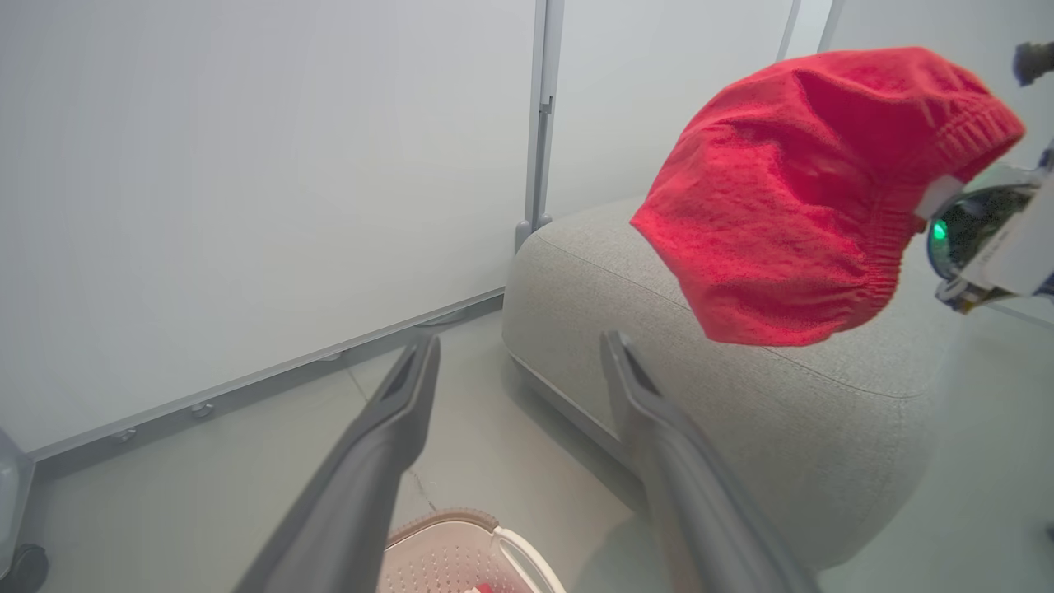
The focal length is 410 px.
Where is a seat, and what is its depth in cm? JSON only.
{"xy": [740, 396], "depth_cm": 40.2}
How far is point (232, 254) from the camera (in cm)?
59.6
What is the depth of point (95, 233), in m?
0.481
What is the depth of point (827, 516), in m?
0.367
